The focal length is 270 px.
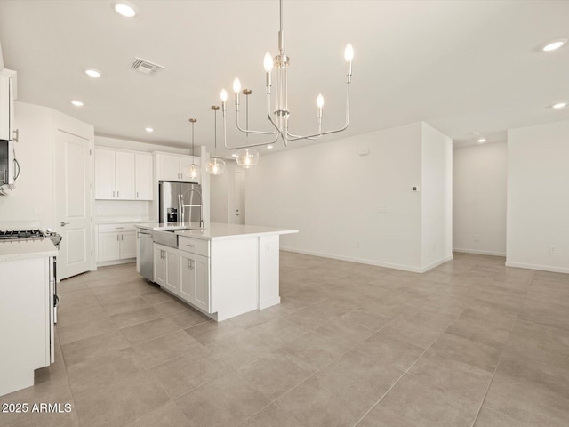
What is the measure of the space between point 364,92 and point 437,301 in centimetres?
284

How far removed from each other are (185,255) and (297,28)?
2.55 meters

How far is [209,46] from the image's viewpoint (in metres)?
2.54

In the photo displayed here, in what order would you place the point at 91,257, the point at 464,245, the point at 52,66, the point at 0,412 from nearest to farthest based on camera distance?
1. the point at 0,412
2. the point at 52,66
3. the point at 91,257
4. the point at 464,245

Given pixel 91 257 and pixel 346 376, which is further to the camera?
pixel 91 257

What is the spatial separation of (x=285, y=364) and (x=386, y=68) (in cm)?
304

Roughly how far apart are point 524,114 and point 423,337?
4360 millimetres

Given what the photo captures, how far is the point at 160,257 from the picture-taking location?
380cm

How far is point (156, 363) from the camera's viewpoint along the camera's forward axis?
2082 mm

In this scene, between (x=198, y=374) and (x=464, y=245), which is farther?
(x=464, y=245)

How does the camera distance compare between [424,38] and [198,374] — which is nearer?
[198,374]

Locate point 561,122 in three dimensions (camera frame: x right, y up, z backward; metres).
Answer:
(4.97, 1.64, -4.89)

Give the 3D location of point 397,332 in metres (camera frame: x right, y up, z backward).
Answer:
(1.08, -1.13, -2.60)

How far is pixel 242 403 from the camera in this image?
165cm

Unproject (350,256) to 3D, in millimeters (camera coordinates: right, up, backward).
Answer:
(1437, -935, -5906)

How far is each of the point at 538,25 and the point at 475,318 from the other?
9.00ft

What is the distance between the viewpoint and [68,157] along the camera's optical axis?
450 centimetres

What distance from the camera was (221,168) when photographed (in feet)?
14.1

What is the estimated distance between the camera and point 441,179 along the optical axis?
558 cm

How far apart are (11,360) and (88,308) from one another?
1588 mm

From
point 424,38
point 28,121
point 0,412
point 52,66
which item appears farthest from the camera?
point 28,121

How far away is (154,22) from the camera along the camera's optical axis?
7.21 feet

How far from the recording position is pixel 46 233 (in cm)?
300
